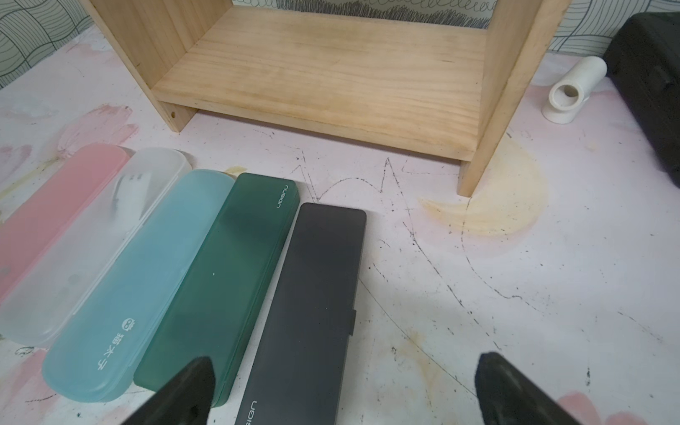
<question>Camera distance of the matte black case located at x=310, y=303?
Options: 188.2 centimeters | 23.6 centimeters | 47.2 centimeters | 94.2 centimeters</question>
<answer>23.6 centimeters</answer>
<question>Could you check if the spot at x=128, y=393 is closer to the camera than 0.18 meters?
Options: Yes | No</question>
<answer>No</answer>
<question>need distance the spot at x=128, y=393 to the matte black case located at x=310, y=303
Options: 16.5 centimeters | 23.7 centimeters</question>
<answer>16.5 centimeters</answer>
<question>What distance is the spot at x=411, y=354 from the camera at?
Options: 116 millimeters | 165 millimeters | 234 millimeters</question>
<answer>234 millimeters</answer>
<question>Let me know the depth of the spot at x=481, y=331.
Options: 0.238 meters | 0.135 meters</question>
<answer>0.238 meters</answer>
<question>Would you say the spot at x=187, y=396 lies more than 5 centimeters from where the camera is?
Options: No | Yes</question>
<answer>Yes</answer>
